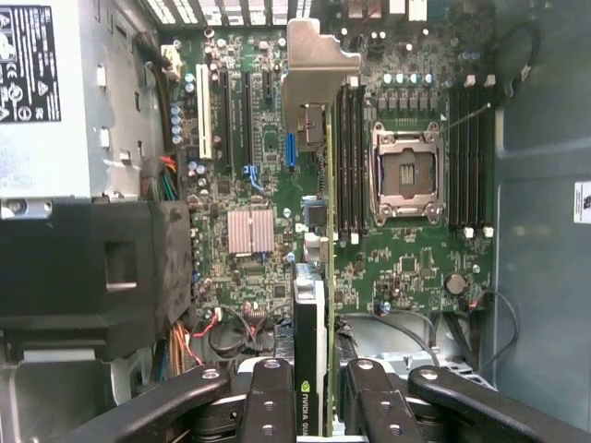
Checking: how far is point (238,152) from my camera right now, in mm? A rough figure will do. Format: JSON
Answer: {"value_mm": 355}
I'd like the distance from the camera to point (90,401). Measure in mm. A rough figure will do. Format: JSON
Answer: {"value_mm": 316}
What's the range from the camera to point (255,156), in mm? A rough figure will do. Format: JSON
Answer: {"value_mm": 356}
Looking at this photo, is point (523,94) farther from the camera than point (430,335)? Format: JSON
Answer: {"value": false}
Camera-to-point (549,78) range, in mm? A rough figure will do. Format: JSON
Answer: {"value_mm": 295}
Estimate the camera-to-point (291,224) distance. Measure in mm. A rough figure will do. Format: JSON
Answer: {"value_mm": 363}
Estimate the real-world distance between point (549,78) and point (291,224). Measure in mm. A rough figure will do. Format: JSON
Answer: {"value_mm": 253}
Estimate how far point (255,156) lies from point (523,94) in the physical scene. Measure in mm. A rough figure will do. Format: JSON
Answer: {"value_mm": 253}
